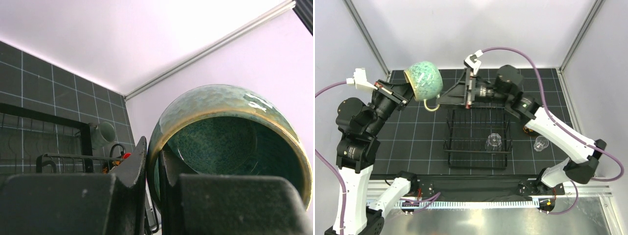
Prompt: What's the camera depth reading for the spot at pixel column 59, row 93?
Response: Approximately 731 millimetres.

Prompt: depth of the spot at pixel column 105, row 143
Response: Depth: 739 millimetres.

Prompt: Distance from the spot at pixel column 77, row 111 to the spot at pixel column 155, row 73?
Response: About 482 millimetres.

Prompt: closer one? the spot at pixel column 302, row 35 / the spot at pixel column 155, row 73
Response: It's the spot at pixel column 302, row 35.

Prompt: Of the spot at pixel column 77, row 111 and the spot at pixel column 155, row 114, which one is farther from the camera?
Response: The more distant is the spot at pixel column 155, row 114.

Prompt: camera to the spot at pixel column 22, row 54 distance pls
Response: The spot at pixel column 22, row 54 sits about 662 millimetres away.

